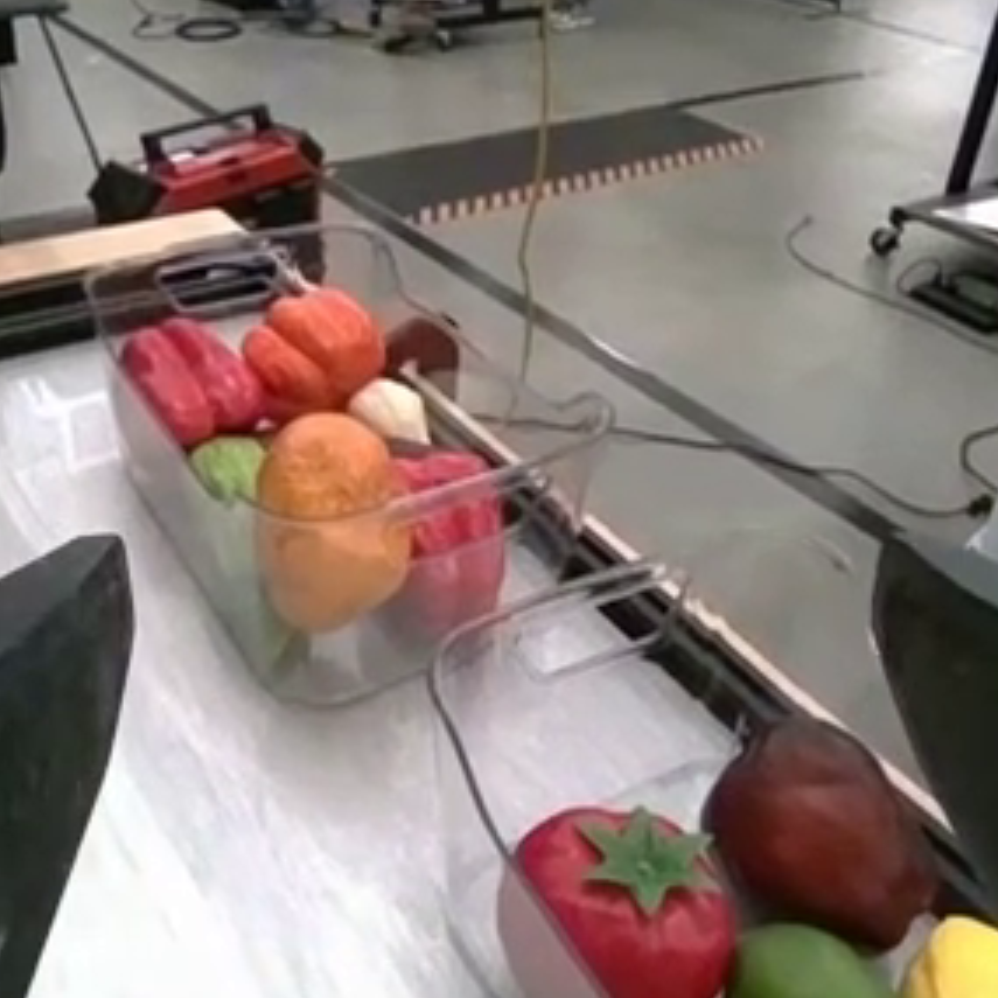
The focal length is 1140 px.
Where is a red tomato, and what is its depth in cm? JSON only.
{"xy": [614, 866], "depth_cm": 34.0}
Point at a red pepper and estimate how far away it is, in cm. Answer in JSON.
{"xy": [225, 376], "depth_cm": 57.7}
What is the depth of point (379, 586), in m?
0.458
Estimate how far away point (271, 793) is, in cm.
44.2
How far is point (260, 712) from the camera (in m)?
0.478
